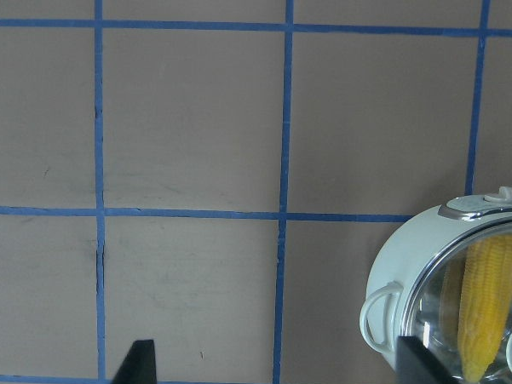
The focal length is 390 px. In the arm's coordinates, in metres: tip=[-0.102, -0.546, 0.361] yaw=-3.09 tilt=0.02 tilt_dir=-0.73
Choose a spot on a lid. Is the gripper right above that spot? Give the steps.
Lid: pixel (457, 311)
Spot straight below the gripper: (255, 224)
Gap right in the image ≈ 0.240 m
Gap up in the image ≈ -0.102 m
Image right, in the arm's axes = (cos(yaw), sin(yaw)) = (cos(-3.09), sin(-3.09)) = (-0.999, -0.052)
Image up, in the arm's axes = (-sin(yaw), cos(yaw)) = (0.052, -0.999)
Move = gap right * image right + gap up * image up = 0.240 * (-0.999, -0.052) + (-0.102) * (0.052, -0.999) = (-0.245, 0.089) m
Goal = tip + move = (-0.102, -0.546) + (-0.245, 0.089) = (-0.347, -0.457) m
Length of the move = sqrt((-0.245)^2 + 0.089^2) = 0.261 m
Lined up (within 0.02 m)? 0.261 >= 0.02, so no
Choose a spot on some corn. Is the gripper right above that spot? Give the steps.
Corn: pixel (486, 291)
Spot straight below the gripper: (255, 224)
Gap right in the image ≈ 0.251 m
Gap up in the image ≈ -0.066 m
Image right, in the arm's axes = (cos(yaw), sin(yaw)) = (cos(-3.09), sin(-3.09)) = (-0.999, -0.052)
Image up, in the arm's axes = (-sin(yaw), cos(yaw)) = (0.052, -0.999)
Move = gap right * image right + gap up * image up = 0.251 * (-0.999, -0.052) + (-0.066) * (0.052, -0.999) = (-0.254, 0.053) m
Goal = tip + move = (-0.102, -0.546) + (-0.254, 0.053) = (-0.356, -0.493) m
Length of the move = sqrt((-0.254)^2 + 0.053^2) = 0.259 m
Lined up (within 0.02 m)? 0.259 >= 0.02, so no
